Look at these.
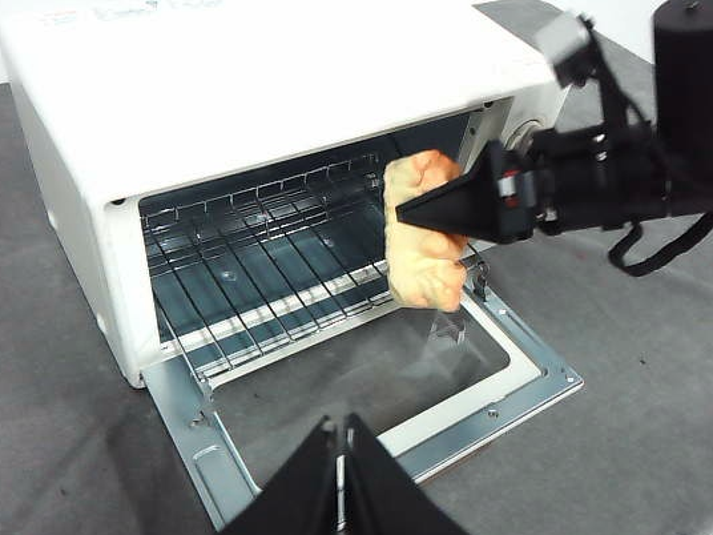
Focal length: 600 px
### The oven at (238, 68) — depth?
Estimated at 15.6 inches.

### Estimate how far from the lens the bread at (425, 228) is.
Looks like 16.0 inches.

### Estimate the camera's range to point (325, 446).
4.0 inches from the camera.

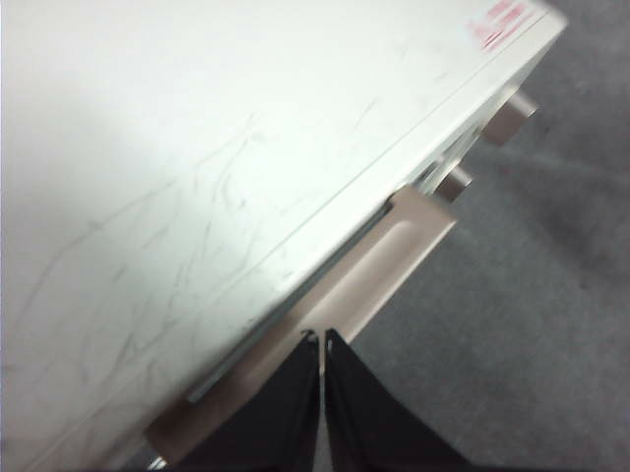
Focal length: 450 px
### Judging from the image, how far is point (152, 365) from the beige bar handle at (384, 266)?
Just about 3.5 inches.

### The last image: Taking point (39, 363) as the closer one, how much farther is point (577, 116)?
Roughly 15.4 inches.

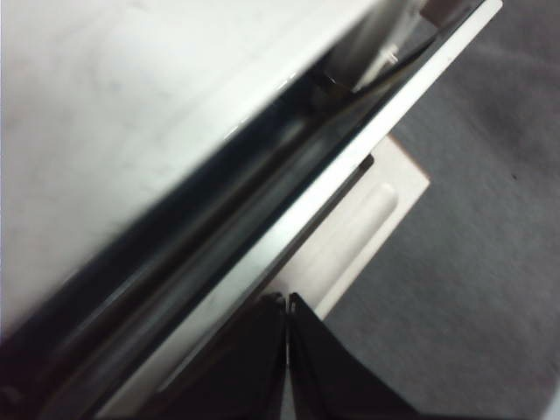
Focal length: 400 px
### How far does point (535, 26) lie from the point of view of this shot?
Close to 16.7 inches.

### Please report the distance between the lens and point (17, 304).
About 3.8 inches from the camera.

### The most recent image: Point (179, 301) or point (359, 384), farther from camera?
Point (179, 301), by depth.

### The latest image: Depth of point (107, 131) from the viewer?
Looks like 4.3 inches.

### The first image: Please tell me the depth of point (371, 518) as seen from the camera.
Looks like 3.2 inches.

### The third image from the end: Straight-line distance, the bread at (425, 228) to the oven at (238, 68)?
Close to 6.3 inches.

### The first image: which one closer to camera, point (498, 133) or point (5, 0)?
That would be point (498, 133).

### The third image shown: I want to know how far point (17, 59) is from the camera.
Looks like 4.4 inches.

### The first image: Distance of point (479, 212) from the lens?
It's roughly 15.0 inches from the lens.

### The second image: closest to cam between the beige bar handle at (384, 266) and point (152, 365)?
Point (152, 365) is nearer.

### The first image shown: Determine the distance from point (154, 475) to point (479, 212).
My estimate is 11.0 inches.

